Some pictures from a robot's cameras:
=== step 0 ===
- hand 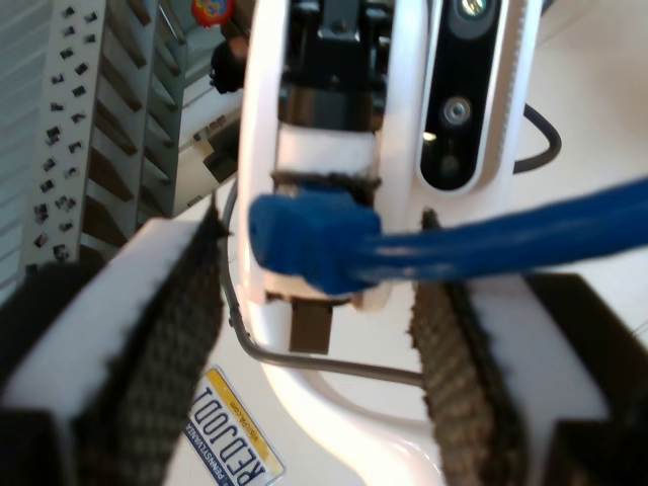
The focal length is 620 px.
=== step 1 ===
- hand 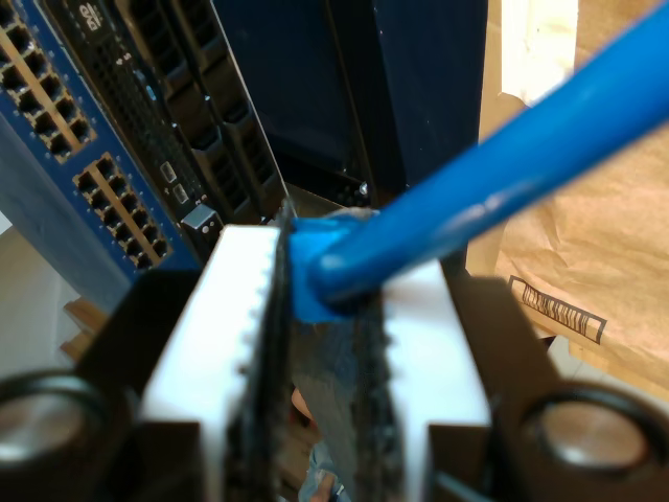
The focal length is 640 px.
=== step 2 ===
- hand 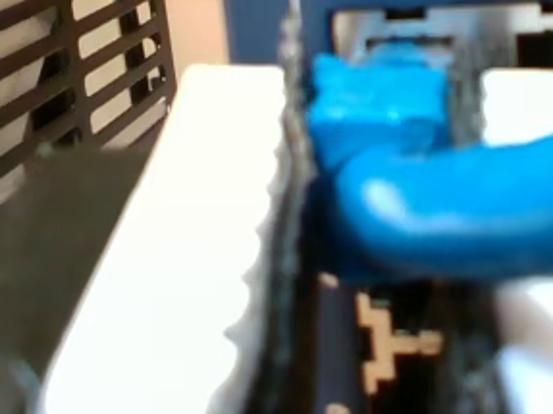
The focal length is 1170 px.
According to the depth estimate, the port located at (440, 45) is 0.1 m from the camera.
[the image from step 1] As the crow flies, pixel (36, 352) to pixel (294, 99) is 3.7 m.
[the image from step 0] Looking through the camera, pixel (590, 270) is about 1.5 m away.
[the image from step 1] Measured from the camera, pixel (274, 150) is 0.7 m away.
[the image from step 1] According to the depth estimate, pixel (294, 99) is 0.6 m from the camera.
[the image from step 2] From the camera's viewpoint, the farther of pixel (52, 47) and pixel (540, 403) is pixel (52, 47).
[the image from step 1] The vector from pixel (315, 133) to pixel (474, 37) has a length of 0.2 m.
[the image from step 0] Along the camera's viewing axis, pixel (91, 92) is 3.4 m out.
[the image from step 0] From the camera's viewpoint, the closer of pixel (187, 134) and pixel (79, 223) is pixel (79, 223).
